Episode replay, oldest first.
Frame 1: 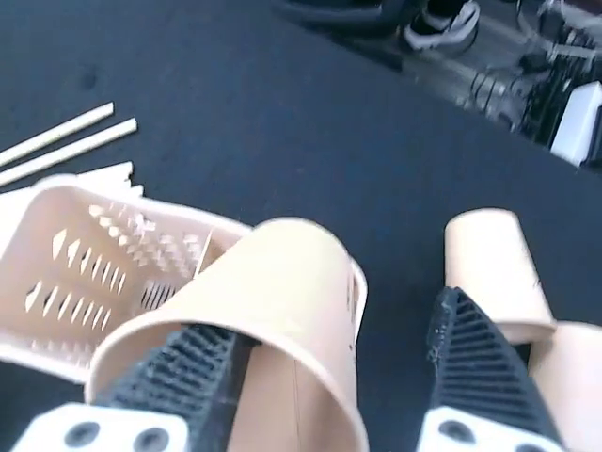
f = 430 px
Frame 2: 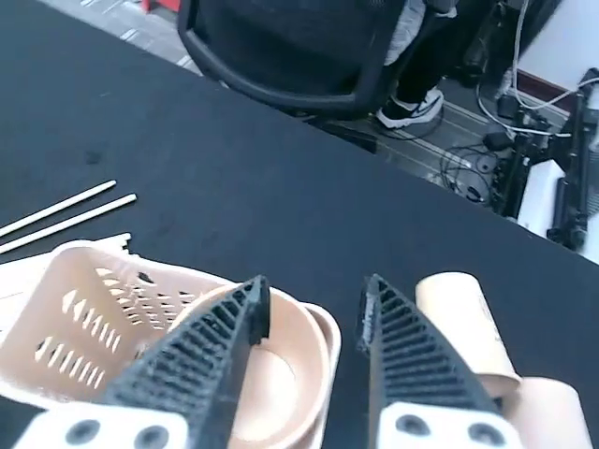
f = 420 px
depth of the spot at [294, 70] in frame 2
0.869 meters.

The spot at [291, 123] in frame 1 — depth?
0.386 meters.

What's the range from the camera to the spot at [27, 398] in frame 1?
0.301 meters.

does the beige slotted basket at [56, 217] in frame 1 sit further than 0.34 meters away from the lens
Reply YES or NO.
NO.

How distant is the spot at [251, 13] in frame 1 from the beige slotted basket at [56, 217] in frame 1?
0.304 meters.

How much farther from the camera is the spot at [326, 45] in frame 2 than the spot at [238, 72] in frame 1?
0.414 meters.

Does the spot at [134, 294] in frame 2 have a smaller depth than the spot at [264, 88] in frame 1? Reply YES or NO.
YES.

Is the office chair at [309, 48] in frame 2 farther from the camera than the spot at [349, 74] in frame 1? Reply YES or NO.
YES.

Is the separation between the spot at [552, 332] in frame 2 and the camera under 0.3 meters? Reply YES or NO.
NO.

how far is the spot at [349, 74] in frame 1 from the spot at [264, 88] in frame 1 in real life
0.082 meters.

